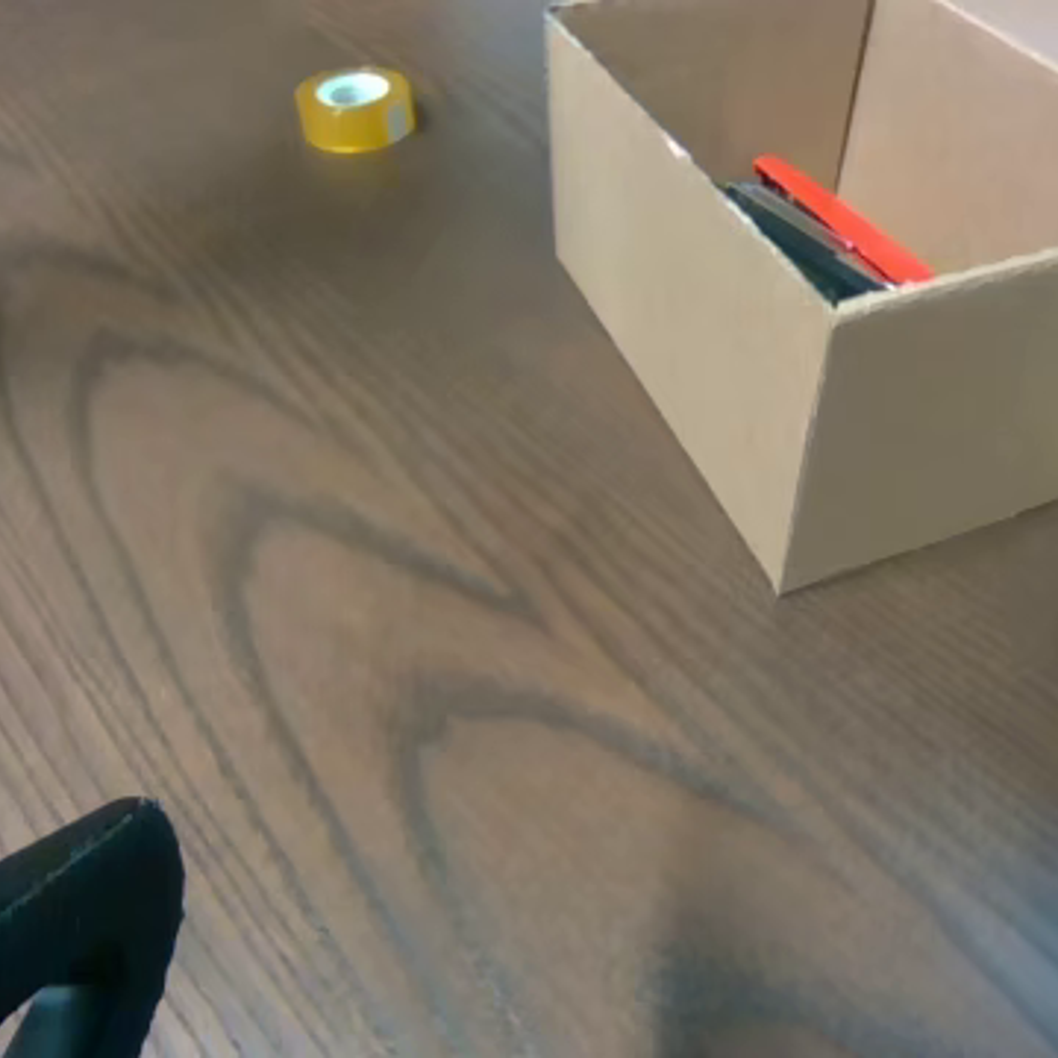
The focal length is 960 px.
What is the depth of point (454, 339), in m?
0.360
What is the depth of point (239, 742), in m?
0.246
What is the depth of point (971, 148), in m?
0.326
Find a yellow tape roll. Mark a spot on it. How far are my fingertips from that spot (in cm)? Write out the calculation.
Where the fingertips would meet: pixel (623, 875), depth: about 9.5 cm
Yellow tape roll: pixel (351, 101), depth: about 45.1 cm
Ahead = object depth - fingertip depth = 45.1 - 9.5 = 35.6 cm
Right of the fingertips: about -13.0 cm
Down from the fingertips: about -23.6 cm
Total distance = sqrt(ahead^2 + right^2 + down^2) = sqrt(35.6^2 + (-13.0)^2 + (-23.6)^2) = 44.6 cm
